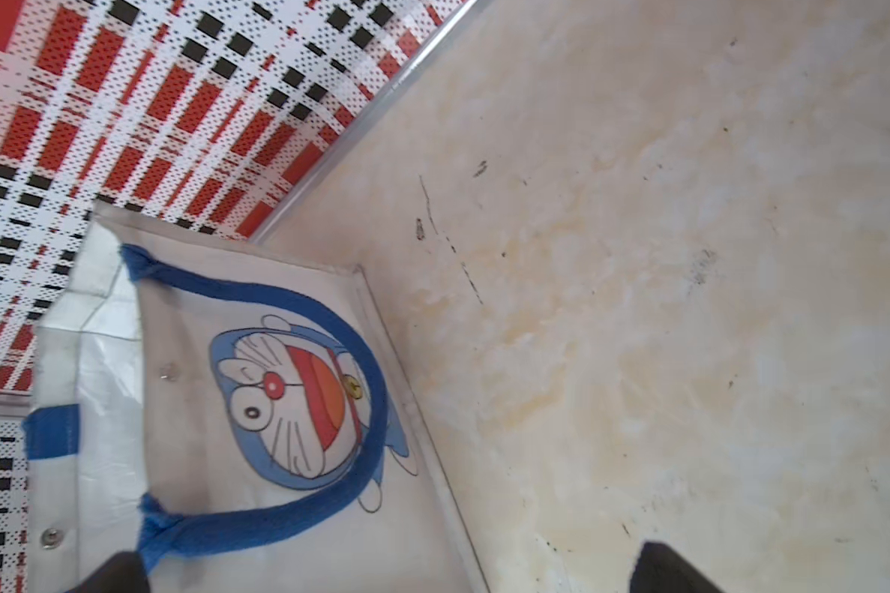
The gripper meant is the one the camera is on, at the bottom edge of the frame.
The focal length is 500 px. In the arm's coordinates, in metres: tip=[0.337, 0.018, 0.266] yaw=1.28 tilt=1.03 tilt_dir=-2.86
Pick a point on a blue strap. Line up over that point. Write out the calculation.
Blue strap: pixel (217, 533)
Spot straight below the gripper: (699, 529)
Error right in the picture ≈ -0.152 m
Error up in the picture ≈ -0.001 m
Picture right, in the arm's axes = (cos(yaw), sin(yaw)) = (cos(1.28), sin(1.28)) = (0.287, 0.958)
Picture up, in the arm's axes = (-sin(yaw), cos(yaw)) = (-0.958, 0.287)
Move = error right × picture right + error up × picture up = -0.152 × (0.287, 0.958) + (-0.001) × (-0.958, 0.287) = (-0.043, -0.146) m
New position = tip + move = (0.337, 0.018) + (-0.043, -0.146) = (0.294, -0.128) m
Length of the move = √((-0.043)² + (-0.146)²) = 0.152 m
Lined up before the move (within 0.02 m)? 0.152 ≥ 0.02, so no
